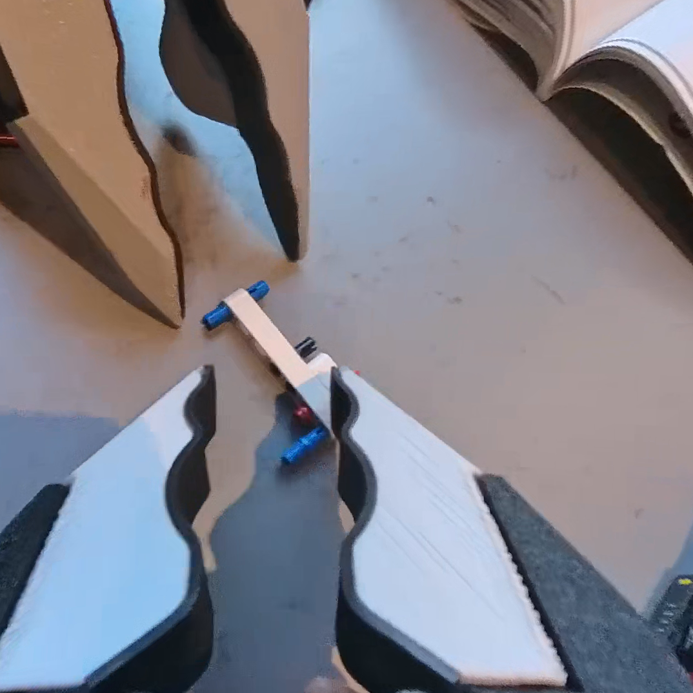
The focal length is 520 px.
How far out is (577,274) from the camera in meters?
0.23

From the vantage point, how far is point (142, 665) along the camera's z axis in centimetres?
5.7

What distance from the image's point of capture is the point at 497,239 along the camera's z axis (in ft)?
0.72

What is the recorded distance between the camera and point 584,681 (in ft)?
0.20

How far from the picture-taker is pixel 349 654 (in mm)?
71

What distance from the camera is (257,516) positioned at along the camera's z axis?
5.60 inches

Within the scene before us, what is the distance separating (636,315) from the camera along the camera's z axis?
22.8 cm

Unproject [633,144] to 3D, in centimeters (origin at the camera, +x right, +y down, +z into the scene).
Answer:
(12.4, -8.6, 27.2)

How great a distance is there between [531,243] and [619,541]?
11.5 centimetres

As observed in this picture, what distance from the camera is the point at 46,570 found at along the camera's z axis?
67 mm

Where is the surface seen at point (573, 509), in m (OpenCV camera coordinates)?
(0.074, 0.057, 0.180)

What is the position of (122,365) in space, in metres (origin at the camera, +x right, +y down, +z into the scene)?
(-0.068, 0.006, 0.147)

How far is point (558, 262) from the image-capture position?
22.6 centimetres
